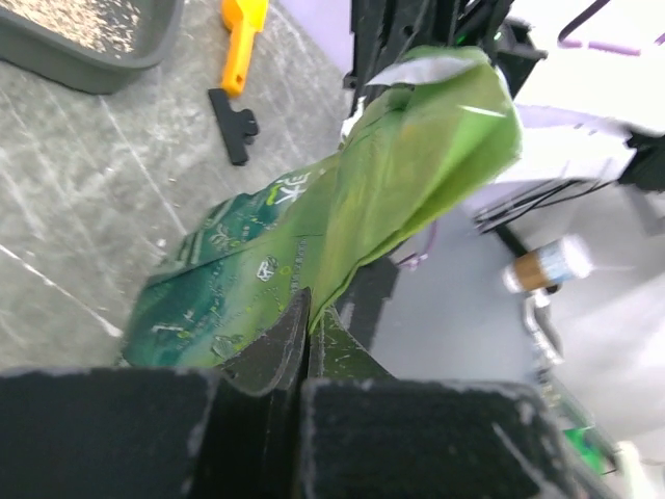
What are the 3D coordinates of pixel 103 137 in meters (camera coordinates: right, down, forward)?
(-0.205, -0.103, 0.363)

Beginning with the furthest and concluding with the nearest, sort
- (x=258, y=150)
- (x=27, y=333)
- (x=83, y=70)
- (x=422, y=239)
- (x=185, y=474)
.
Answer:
(x=422, y=239)
(x=258, y=150)
(x=83, y=70)
(x=27, y=333)
(x=185, y=474)

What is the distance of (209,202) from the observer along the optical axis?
0.413 metres

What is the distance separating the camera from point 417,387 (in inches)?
1.32

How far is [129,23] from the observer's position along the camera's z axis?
433 millimetres

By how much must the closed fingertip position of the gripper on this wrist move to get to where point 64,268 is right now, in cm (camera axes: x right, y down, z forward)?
(-19.2, -0.5, 15.0)

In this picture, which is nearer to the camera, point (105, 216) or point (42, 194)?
point (42, 194)

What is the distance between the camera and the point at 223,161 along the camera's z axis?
0.449 metres

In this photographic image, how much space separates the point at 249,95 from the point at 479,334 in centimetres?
51.0

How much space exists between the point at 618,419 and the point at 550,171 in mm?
1232

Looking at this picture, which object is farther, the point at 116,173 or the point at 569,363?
the point at 569,363

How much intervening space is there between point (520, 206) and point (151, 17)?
0.688 meters

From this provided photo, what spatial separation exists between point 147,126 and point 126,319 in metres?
0.198

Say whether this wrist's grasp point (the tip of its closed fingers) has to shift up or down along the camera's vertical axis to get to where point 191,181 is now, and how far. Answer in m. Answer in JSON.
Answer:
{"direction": "up", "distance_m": 0.089}

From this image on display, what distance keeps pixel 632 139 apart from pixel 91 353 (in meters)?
0.578

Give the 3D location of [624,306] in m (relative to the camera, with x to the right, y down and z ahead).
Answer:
(0.743, 0.137, 1.017)

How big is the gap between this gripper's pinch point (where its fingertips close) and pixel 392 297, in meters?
0.412

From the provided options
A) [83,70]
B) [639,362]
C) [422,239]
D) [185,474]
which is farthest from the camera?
[639,362]

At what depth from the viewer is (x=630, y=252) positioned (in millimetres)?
914

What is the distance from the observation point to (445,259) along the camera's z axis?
0.694 m

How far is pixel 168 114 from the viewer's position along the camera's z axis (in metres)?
0.424

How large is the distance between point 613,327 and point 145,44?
122.4cm

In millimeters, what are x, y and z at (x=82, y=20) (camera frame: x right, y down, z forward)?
(-243, -226, 393)

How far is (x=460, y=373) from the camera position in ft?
1.923

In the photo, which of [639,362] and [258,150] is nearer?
[258,150]

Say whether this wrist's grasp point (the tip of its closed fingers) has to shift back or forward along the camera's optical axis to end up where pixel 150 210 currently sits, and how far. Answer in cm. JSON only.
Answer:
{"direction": "forward", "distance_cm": 21.6}

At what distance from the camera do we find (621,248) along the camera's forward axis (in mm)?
916
